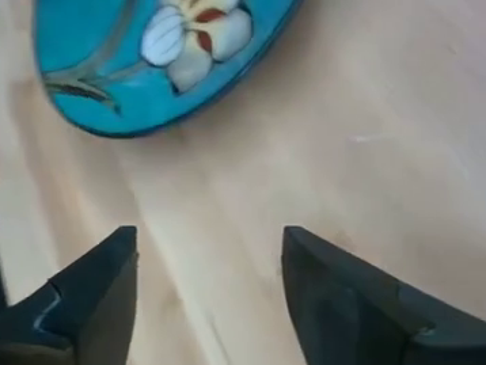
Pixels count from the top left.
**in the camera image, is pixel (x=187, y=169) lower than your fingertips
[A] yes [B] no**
B

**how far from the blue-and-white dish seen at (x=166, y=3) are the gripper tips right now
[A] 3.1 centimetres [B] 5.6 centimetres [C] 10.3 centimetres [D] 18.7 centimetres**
D

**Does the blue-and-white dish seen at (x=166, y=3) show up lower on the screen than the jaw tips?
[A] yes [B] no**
B

